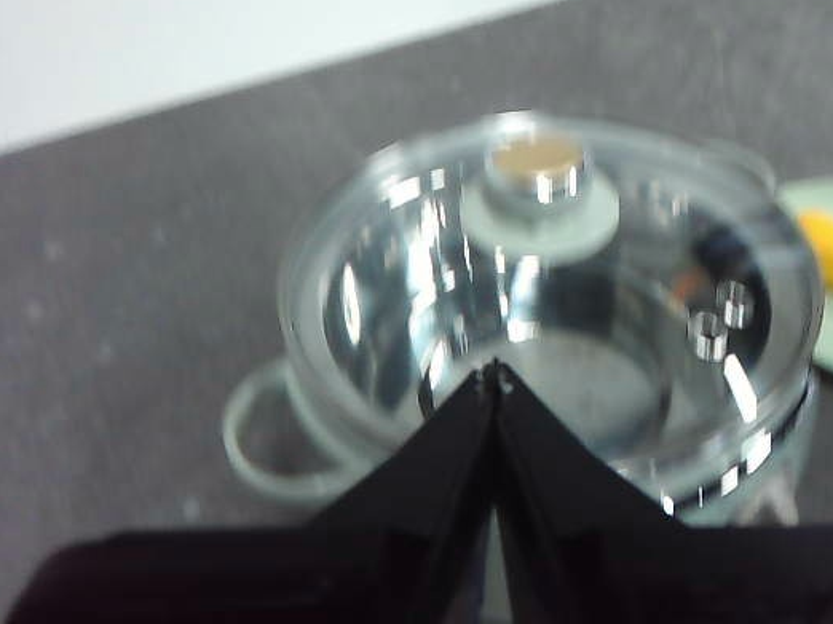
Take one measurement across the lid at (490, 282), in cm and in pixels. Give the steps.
Real size ~ 23.4 cm
Edge pixels: (282, 270), (821, 303)
Size in pixels = sqrt((821 - 282)**2 + (303 - 270)**2) = 540 px
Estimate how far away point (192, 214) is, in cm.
59.7
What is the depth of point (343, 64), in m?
0.79
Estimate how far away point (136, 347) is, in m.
0.49
